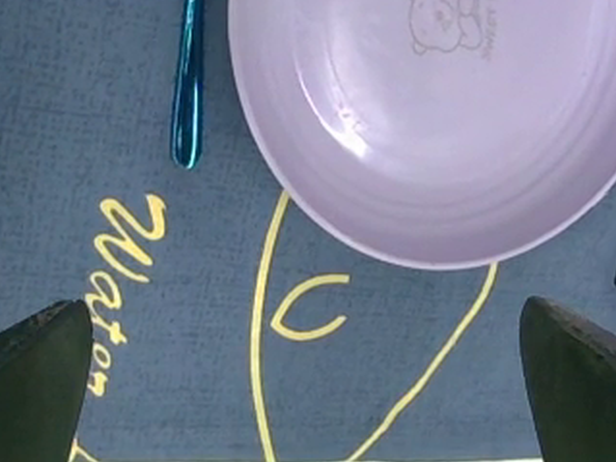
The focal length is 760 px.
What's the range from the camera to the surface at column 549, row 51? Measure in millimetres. 326 millimetres
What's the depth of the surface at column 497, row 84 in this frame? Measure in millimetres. 323 millimetres
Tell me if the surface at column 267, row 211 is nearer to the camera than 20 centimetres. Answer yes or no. no
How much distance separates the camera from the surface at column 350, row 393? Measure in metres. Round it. 0.35 metres
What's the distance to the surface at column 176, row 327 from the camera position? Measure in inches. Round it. 12 inches
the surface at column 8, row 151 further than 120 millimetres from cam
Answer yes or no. yes
